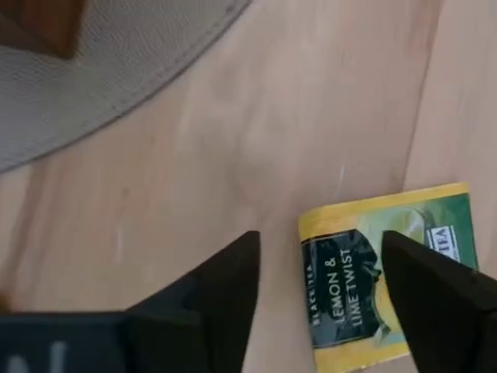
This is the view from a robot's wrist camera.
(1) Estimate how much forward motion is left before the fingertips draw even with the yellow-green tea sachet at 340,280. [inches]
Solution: about 0.6 in
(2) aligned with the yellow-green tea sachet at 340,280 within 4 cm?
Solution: yep
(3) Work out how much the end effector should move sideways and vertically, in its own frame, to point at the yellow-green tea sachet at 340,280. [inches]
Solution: right: 0.3 in and down: 0.9 in
